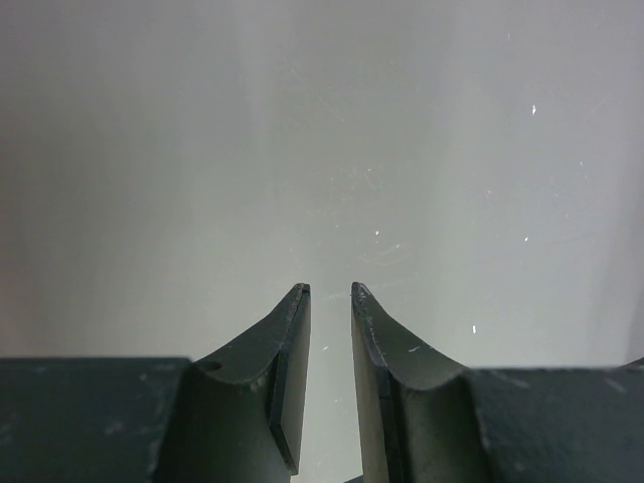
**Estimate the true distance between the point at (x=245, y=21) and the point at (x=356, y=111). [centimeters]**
approx. 8.1 cm

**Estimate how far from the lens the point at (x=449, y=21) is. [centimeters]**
approx. 25.0 cm

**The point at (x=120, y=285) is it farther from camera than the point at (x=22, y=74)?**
yes

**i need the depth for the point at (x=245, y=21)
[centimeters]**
approx. 20.6 cm

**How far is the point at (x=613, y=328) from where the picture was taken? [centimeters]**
approx. 43.3 cm

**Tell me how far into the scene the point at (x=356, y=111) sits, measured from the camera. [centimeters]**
approx. 24.4 cm

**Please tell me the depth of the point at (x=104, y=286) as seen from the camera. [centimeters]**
approx. 21.9 cm

